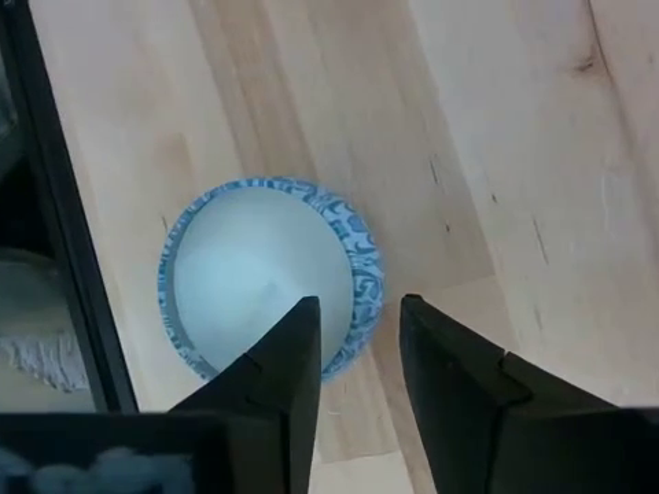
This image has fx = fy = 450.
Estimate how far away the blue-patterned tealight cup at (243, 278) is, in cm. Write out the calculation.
Physical span ≈ 6.3 cm
Edges: (158, 277), (382, 280)
Apparent span = √((382 − 158)² + (280 − 277)²) = 224 px
Distance = focal length × physical span ÷ apparent span = 450 × 6.3 ÷ 224 = 12.7 cm
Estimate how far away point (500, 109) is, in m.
0.131
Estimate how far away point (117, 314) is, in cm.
17.3
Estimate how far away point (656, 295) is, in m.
0.121
